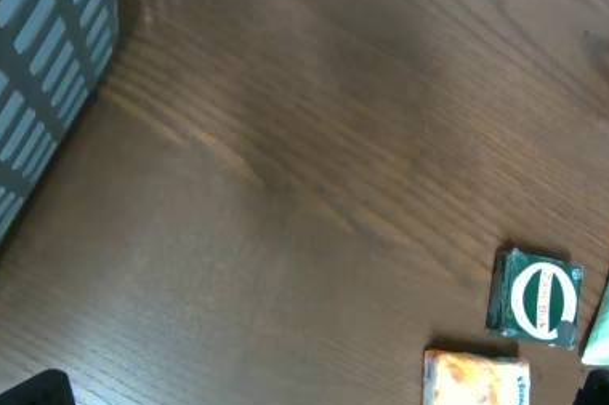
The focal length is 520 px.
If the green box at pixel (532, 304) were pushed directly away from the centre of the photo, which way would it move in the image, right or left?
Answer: right
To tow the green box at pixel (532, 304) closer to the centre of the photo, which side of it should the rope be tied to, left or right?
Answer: left
